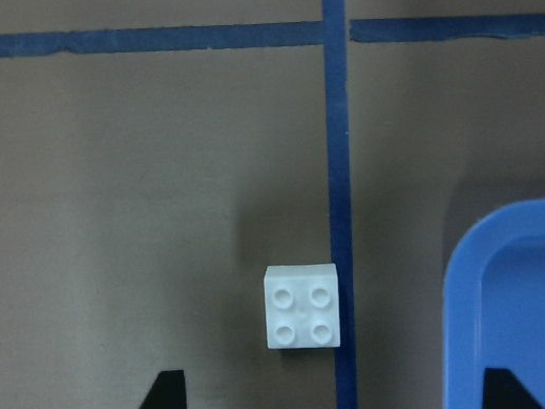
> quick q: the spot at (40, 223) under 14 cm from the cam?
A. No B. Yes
A
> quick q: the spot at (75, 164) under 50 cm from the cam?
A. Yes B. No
A
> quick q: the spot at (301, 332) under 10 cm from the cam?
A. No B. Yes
A
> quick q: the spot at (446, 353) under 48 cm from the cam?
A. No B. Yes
B
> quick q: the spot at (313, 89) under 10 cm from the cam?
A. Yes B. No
B
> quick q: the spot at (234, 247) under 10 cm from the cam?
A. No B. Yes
A
